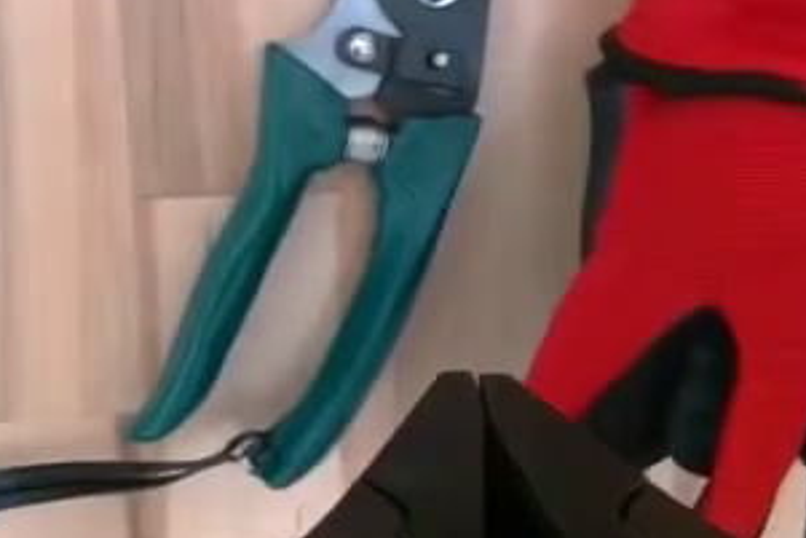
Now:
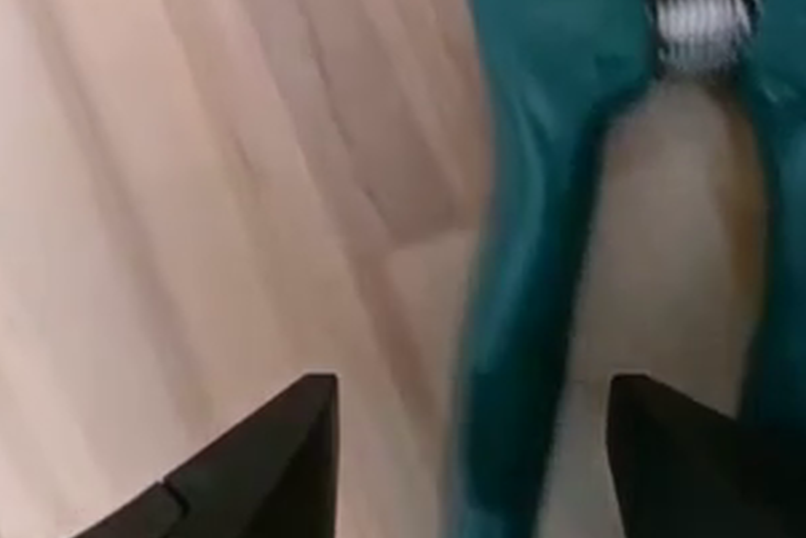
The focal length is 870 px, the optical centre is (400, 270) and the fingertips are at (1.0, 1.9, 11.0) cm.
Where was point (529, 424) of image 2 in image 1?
[224, 329]
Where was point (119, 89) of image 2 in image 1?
[24, 48]
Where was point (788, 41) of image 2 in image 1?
[402, 162]
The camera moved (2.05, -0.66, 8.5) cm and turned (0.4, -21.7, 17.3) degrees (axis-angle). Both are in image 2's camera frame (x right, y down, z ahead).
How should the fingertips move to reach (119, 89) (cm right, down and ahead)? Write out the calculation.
Same point in image 1: (24, 48)
Lens distortion: small
Corrected for the turn = (24, 48) rotated by (-0.4, 21.7, -17.3) degrees = (328, 138)
Parallax in x = 328 - 119 = 209 px
Pixels from centre = 328 - 400 = -72 px
Depth = (focal length * move right - pixels from centre * move ahead) / parallax = (870 * 2.05 - (-72) * 8.5) / 209 = (1783.5 - (-612)) / 209 = 2395.5 / 209 = 11.5 cm
Right of the camera = (x - centre x) * depth / focal length = (119 - 400) * 11.5 / 870 = -3.7 cm
Down from the camera = (y - centre y) * depth / focal length = (89 - 270) * 11.5 / 870 = -2.4 cm
Offset = (right, down, depth) - fingertips = (-3.7, -2.4, 11.5) - (1.0, 1.9, 11.0) = (-4.7, -4.3, 0.5) cm
Between the fingers? no
